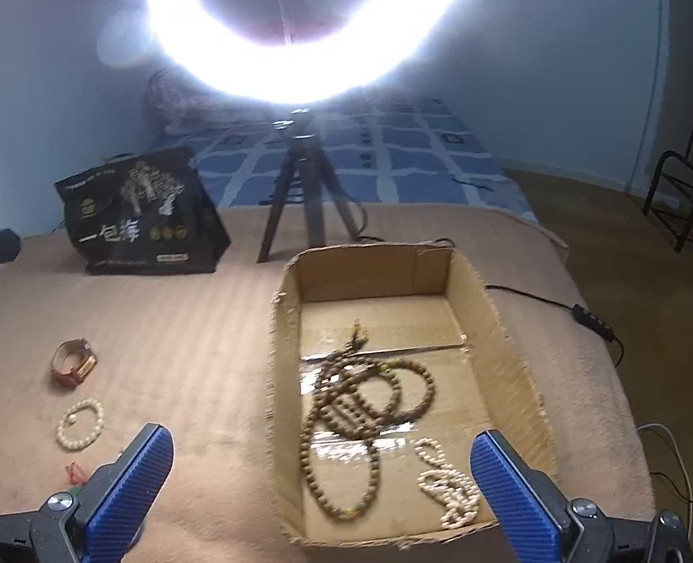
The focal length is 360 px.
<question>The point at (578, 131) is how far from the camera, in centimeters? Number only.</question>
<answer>142.7</answer>
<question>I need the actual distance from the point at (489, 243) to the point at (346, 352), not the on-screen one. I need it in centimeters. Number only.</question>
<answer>28.2</answer>
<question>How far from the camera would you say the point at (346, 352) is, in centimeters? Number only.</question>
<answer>31.8</answer>
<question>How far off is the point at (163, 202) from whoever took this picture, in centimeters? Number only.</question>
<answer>40.0</answer>
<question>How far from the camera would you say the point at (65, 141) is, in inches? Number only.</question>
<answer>25.5</answer>
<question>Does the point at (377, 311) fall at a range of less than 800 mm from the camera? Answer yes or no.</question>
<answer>yes</answer>
